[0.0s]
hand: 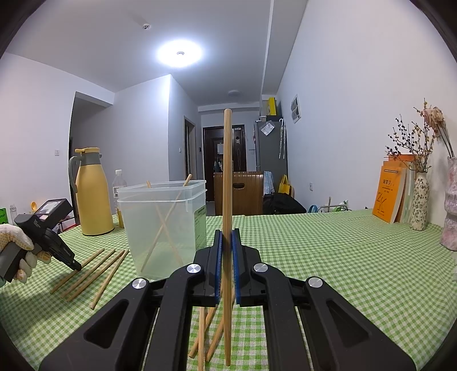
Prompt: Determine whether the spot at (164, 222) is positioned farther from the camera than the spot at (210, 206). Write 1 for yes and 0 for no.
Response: 0

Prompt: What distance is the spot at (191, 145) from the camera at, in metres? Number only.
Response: 4.13

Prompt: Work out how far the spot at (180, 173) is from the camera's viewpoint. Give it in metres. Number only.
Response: 3.33

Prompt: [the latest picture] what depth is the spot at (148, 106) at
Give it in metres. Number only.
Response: 2.68

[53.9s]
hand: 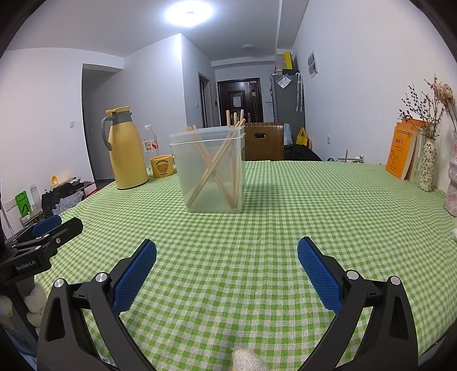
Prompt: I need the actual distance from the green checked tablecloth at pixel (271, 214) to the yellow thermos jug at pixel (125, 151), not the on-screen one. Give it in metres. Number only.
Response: 0.53

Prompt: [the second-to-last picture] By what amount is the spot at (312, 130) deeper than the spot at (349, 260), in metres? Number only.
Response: 1.35

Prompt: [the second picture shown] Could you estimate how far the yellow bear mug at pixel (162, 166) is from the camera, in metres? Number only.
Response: 0.68

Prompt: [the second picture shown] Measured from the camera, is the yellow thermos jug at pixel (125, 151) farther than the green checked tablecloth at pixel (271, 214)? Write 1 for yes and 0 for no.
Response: 1

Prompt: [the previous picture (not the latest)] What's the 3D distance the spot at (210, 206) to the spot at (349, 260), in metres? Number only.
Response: 4.11

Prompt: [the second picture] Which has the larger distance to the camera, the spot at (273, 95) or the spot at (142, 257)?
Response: spot at (273, 95)

